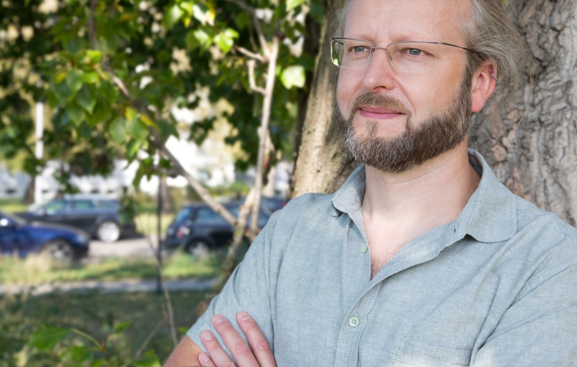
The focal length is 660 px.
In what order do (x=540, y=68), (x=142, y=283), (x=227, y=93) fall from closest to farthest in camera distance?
(x=540, y=68)
(x=227, y=93)
(x=142, y=283)

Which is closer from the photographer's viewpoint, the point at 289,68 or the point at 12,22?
the point at 289,68

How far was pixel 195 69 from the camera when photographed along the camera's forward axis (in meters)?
5.96

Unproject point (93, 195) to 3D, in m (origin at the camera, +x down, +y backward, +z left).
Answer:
(0.37, -20.78, 6.20)

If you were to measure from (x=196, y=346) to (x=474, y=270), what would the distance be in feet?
2.55

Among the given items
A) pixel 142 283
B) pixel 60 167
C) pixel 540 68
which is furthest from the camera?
pixel 142 283

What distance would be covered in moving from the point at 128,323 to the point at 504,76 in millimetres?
1509

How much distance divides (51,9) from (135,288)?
5.37 metres

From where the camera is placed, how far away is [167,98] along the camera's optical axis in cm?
429

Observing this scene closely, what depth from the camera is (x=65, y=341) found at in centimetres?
522

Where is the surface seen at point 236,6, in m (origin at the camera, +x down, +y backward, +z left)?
(-1.41, -5.19, 0.42)

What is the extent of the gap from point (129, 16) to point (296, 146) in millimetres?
1068

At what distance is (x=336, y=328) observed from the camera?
5.32ft

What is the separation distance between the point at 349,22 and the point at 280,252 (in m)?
0.66

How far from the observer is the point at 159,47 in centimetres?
572

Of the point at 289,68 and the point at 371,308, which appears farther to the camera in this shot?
the point at 289,68

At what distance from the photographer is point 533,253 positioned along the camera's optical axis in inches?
58.2

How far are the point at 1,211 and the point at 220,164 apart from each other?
15229mm

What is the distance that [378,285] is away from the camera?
5.16 ft

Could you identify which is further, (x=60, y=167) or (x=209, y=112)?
(x=209, y=112)

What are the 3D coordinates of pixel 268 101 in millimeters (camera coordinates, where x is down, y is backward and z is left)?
(-395, -3147, 95)

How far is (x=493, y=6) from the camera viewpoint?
1.82 meters

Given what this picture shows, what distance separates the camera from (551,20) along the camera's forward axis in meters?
1.99
